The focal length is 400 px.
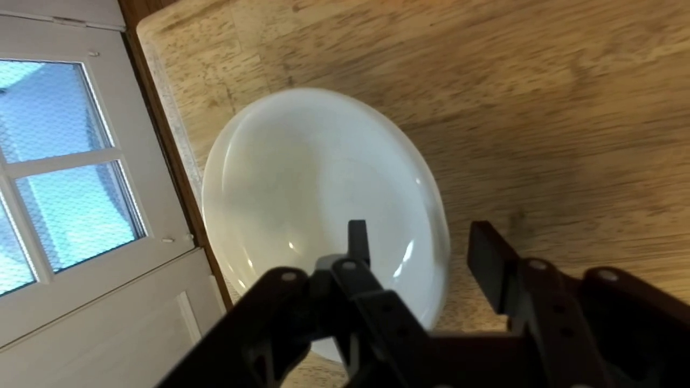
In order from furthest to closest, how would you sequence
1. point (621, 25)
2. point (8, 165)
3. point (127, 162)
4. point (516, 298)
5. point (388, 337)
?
point (127, 162) > point (8, 165) > point (621, 25) > point (516, 298) > point (388, 337)

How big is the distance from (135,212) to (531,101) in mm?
1403

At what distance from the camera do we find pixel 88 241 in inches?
46.88

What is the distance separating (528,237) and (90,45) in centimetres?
149.9

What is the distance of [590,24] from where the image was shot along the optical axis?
168mm

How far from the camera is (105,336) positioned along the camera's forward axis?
114.5 centimetres

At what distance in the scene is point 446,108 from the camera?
0.198 m

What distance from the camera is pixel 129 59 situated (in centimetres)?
138.7

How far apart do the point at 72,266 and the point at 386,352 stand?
130.2cm

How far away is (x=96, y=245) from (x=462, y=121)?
1322 millimetres

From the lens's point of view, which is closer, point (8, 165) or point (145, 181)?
point (8, 165)

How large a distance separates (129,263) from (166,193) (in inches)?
11.25

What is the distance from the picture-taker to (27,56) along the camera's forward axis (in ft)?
3.629

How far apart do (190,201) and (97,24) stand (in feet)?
2.138

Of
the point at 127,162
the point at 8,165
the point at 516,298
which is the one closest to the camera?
the point at 516,298

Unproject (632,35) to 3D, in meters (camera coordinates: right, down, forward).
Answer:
(0.118, -0.067, 0.164)

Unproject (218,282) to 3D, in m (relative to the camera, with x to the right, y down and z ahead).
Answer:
(-0.505, 0.334, 1.539)

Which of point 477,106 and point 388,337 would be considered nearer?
point 388,337

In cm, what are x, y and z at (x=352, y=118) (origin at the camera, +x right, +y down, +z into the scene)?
(0.2, -3.5, 17.8)

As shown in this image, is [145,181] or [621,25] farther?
[145,181]

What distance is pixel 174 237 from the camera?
1425 millimetres

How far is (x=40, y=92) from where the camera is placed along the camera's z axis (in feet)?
3.745

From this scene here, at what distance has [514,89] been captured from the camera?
0.607 ft
